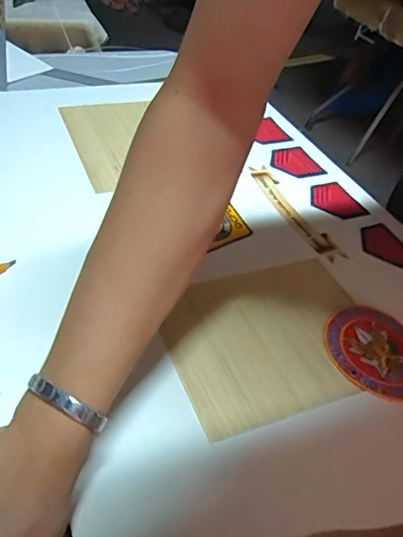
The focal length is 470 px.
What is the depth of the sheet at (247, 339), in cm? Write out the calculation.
Edge pixels: (173, 365), (352, 302)
True size ≈ 16.7 cm
Size in pixels = √((352 - 173)² + (365 - 302)²) = 190 px
Depth = focal length × true size / size in pixels = 470 × 16.7 / 190 = 41.3 cm
